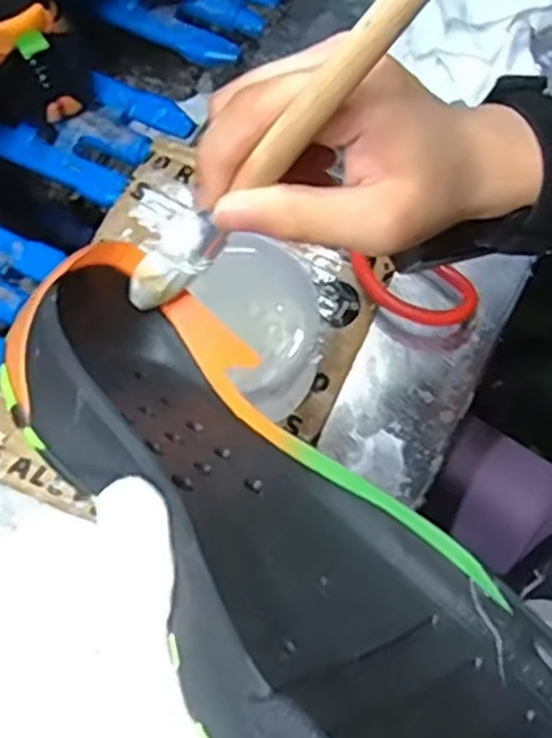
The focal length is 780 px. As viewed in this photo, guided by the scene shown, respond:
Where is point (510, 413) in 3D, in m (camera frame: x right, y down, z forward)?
(0.400, 0.076, 1.293)

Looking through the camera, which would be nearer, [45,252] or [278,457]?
[278,457]

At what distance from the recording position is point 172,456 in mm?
246

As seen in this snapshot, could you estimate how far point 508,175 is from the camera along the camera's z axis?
0.913 feet

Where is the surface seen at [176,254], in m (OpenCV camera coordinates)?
(-0.036, -0.042, 0.286)

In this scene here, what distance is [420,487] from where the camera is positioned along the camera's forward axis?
0.436 metres

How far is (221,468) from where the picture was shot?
0.257 meters

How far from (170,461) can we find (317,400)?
0.216 m

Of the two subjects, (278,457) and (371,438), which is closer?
(278,457)

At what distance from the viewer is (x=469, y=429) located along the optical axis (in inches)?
23.29

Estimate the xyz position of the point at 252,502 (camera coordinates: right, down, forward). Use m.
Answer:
(-0.007, 0.042, 0.246)

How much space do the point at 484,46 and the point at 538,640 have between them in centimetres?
44.4

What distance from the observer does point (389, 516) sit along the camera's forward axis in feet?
0.817

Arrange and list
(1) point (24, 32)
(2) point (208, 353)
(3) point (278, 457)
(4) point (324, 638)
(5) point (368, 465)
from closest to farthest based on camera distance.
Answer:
(4) point (324, 638)
(3) point (278, 457)
(2) point (208, 353)
(5) point (368, 465)
(1) point (24, 32)

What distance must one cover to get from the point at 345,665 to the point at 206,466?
82mm

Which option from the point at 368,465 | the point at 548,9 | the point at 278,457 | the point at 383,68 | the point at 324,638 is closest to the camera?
the point at 324,638

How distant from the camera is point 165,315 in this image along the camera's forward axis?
31.4 centimetres

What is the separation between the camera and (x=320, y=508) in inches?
9.97

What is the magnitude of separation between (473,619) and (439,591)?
0.043 feet

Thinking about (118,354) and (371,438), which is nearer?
(118,354)

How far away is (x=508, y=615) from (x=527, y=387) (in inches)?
44.61

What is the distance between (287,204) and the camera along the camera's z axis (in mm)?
247

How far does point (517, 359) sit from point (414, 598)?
3.665 feet
